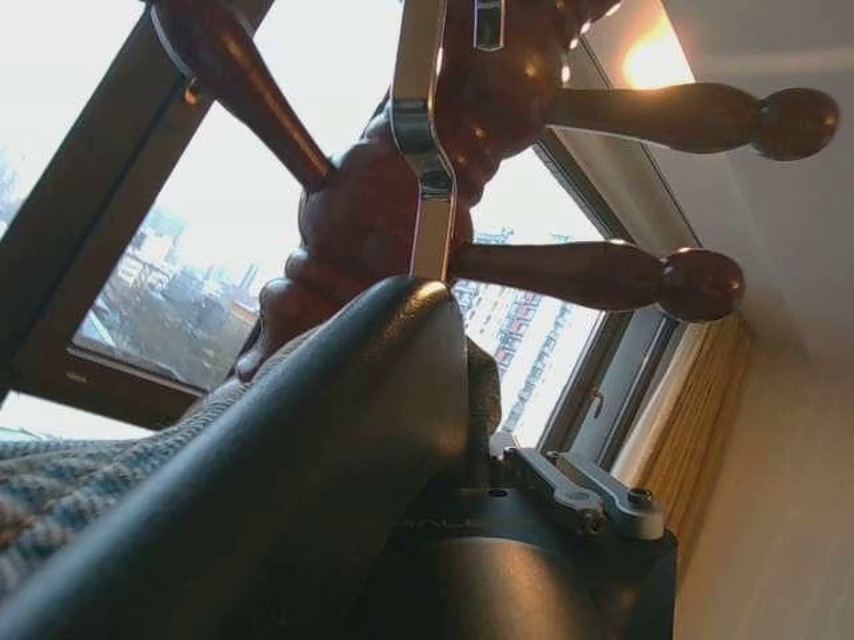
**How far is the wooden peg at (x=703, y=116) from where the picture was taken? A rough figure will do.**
about 22 cm

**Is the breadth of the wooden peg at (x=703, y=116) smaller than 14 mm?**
nope

